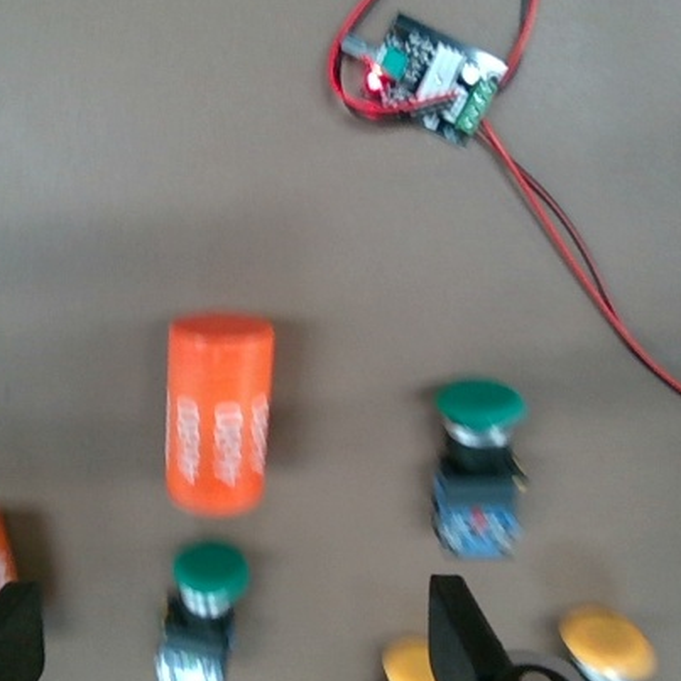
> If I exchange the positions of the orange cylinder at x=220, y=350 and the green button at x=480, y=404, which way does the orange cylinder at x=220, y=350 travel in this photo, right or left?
right
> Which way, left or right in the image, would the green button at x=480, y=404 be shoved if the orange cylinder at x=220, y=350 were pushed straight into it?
right
